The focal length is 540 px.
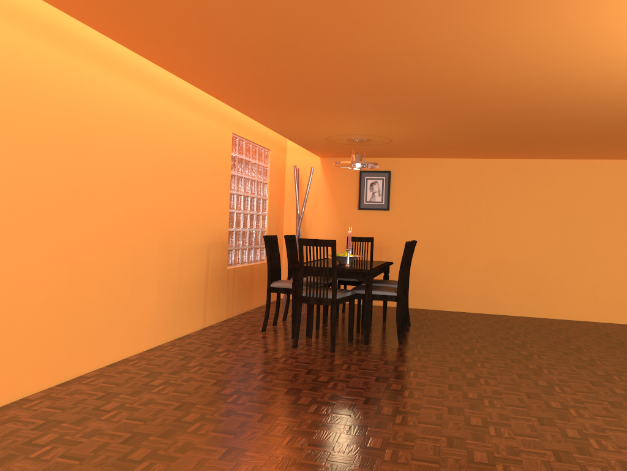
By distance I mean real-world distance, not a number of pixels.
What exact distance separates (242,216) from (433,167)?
2.30 meters

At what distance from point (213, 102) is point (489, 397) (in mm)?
3122

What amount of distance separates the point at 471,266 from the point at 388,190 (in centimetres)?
126

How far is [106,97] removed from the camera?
3168 millimetres

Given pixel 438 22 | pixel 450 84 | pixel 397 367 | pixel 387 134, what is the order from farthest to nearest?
pixel 387 134
pixel 397 367
pixel 450 84
pixel 438 22

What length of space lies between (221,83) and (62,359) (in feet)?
5.84

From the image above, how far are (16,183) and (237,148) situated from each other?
274cm

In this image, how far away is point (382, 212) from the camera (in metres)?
6.30

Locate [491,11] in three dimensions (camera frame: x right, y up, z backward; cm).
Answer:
(66, 83, -203)

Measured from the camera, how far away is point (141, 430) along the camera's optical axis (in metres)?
2.29

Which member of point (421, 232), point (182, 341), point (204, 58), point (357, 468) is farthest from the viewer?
point (421, 232)

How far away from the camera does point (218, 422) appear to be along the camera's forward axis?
7.95 feet

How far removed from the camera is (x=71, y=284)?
9.65ft

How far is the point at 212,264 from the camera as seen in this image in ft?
15.3

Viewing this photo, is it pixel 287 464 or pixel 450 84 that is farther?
pixel 450 84

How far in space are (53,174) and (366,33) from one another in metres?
1.71

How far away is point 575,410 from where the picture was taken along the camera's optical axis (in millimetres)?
2787

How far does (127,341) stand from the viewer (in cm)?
348

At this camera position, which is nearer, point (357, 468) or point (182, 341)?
point (357, 468)

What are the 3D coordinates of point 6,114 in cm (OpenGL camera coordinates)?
(-140, 55, -247)

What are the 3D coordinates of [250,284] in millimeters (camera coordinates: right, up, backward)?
(-646, -501, -5592)

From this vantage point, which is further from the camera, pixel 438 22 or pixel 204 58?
pixel 204 58

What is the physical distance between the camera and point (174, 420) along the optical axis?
7.95 feet
